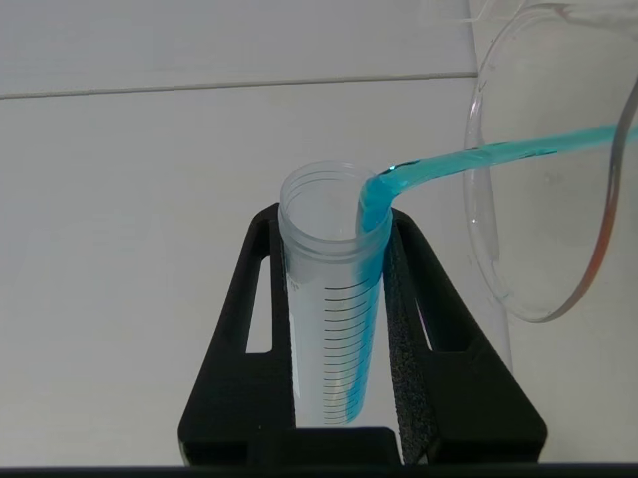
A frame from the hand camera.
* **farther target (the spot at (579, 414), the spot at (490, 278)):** The spot at (490, 278).
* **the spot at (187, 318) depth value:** 367 mm.
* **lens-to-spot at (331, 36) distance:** 411 mm.
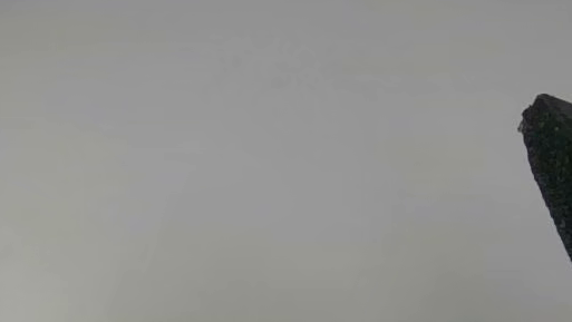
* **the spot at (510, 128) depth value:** 339 mm.
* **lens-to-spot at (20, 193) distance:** 292 mm.
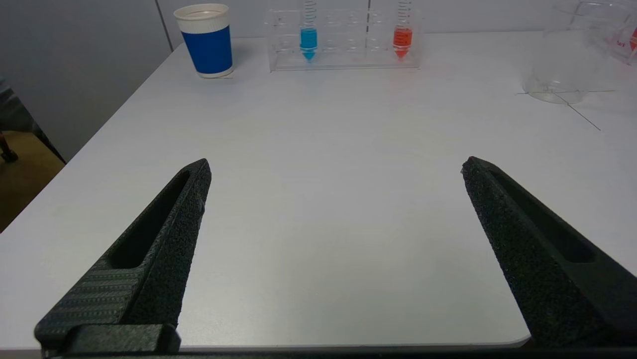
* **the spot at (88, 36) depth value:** 677 mm.
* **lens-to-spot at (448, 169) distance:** 327 mm.
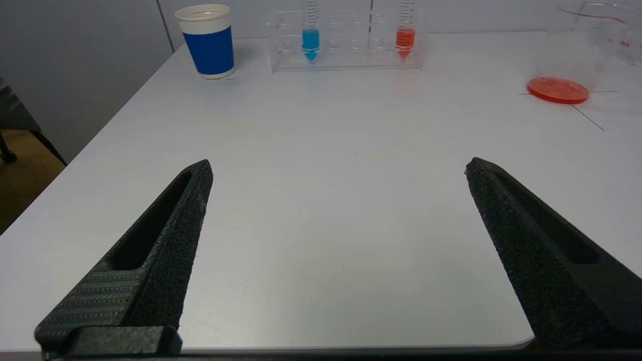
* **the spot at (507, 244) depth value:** 95 mm.
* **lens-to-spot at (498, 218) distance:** 101 mm.
